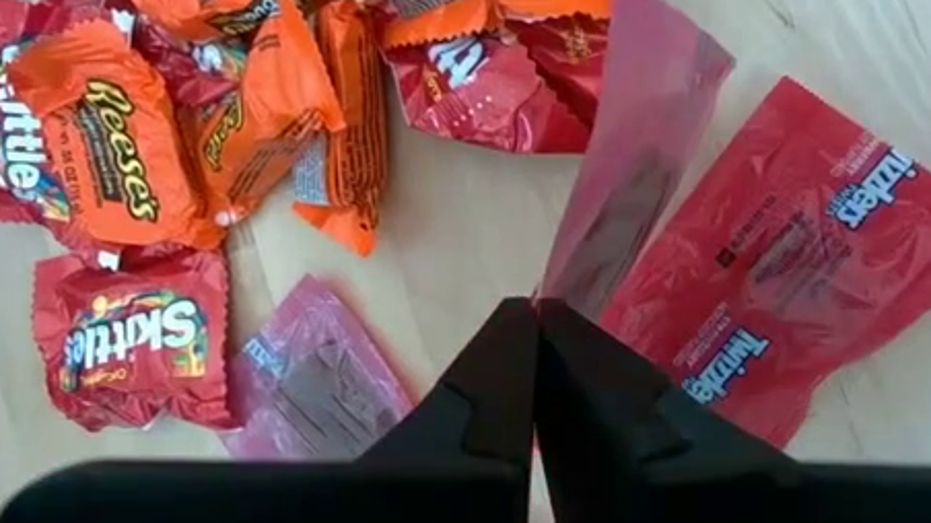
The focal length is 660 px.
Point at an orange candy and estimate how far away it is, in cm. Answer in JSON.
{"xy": [89, 87], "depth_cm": 20.3}
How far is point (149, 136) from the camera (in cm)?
20.1
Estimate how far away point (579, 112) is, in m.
0.153
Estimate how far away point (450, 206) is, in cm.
18.7
